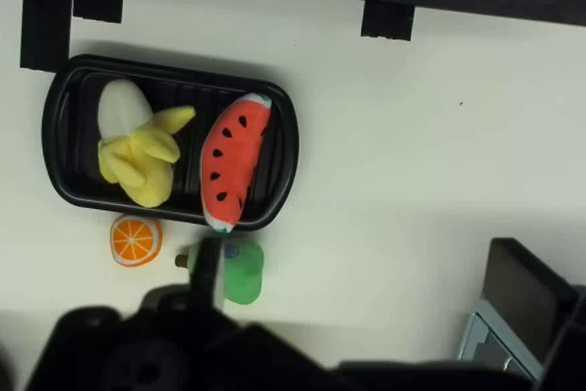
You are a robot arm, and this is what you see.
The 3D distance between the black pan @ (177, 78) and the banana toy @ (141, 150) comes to 0.08 m.
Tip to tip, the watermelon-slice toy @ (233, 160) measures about 0.13 m.
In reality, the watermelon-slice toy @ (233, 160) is 0.05 m wide.
